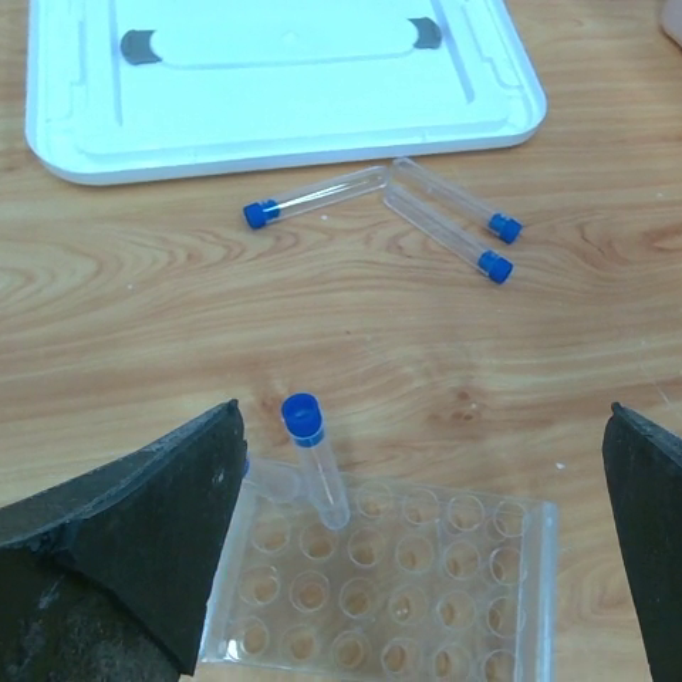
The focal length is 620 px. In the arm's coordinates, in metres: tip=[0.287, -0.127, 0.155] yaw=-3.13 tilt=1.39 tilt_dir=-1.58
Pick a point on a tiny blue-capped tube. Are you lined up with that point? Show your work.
Tiny blue-capped tube: at (293, 202)
Going straight down, the gripper lands at: (381, 537)
Offset right in the image ≈ -0.059 m
Offset up in the image ≈ 0.177 m
Image right, in the arm's axes = (cos(yaw), sin(yaw)) = (cos(-3.13), sin(-3.13)) = (-1.000, -0.012)
Image up, in the arm's axes = (-sin(yaw), cos(yaw)) = (0.012, -1.000)
Move = offset right × image right + offset up × image up = -0.059 × (-1.000, -0.012) + 0.177 × (0.012, -1.000) = (0.061, -0.176) m
New position = tip + move = (0.287, -0.127) + (0.061, -0.176) = (0.348, -0.303) m
Length of the move = √(0.061² + (-0.176)²) = 0.186 m
Lined up (within 0.02 m)? 0.186 ≥ 0.02, so no
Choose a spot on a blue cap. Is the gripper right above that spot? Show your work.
Blue cap: at (493, 263)
Going straight down, the gripper lands at: (381, 537)
Offset right in the image ≈ 0.053 m
Offset up in the image ≈ 0.143 m
Image right, in the arm's axes = (cos(yaw), sin(yaw)) = (cos(-3.13), sin(-3.13)) = (-1.000, -0.012)
Image up, in the arm's axes = (-sin(yaw), cos(yaw)) = (0.012, -1.000)
Move = offset right × image right + offset up × image up = 0.053 × (-1.000, -0.012) + 0.143 × (0.012, -1.000) = (-0.051, -0.144) m
New position = tip + move = (0.287, -0.127) + (-0.051, -0.144) = (0.236, -0.271) m
Length of the move = √((-0.051)² + (-0.144)²) = 0.153 m
Lined up (within 0.02 m)? 0.153 ≥ 0.02, so no
